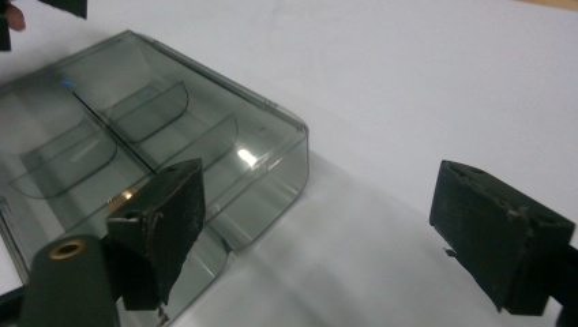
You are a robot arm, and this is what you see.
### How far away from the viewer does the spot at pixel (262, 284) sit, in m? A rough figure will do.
Around 0.14 m.

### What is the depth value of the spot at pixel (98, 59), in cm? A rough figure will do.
22 cm from the camera.

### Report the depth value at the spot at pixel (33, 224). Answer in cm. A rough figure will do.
Roughly 17 cm from the viewpoint.

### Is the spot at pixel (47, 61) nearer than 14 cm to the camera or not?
nope

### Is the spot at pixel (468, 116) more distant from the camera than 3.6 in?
yep

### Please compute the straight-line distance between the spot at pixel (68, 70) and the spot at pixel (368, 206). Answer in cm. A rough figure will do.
That's roughly 22 cm.

